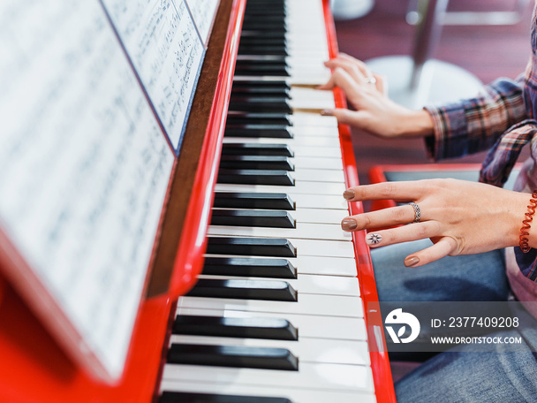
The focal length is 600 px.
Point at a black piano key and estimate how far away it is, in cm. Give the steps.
Location: (233, 356)
Opposite edges: (168, 353), (298, 361)
Span in the image = √((298 − 168)² + (361 − 353)²) = 130 px
True span ≈ 9.2 cm
Distance = focal length × true span ÷ span in the image = 600 × 9.2 ÷ 130 = 42.5 cm
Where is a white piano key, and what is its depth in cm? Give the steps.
Location: (280, 376)
Opposite edges: (163, 373), (372, 378)
Span in the image = √((372 − 163)² + (378 − 373)²) = 209 px
True span ≈ 14.5 cm
Distance = focal length × true span ÷ span in the image = 600 × 14.5 ÷ 209 = 41.6 cm
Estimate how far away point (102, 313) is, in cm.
33.0
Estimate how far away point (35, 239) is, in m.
0.305
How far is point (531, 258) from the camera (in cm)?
51.6
